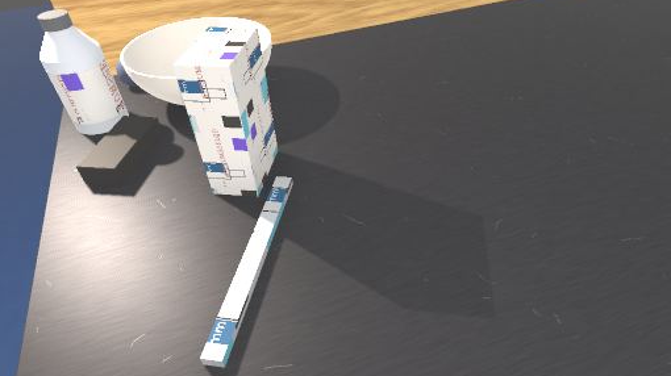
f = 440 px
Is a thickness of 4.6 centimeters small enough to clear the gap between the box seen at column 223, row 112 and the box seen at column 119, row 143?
yes

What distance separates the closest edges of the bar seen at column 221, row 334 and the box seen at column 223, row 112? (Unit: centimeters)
1.3

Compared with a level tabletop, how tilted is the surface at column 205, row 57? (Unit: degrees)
0

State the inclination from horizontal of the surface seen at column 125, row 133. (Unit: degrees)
0

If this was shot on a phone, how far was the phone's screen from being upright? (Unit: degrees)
40

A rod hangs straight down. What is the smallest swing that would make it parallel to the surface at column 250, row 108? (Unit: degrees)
0

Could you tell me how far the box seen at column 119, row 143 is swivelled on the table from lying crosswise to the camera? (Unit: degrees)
82

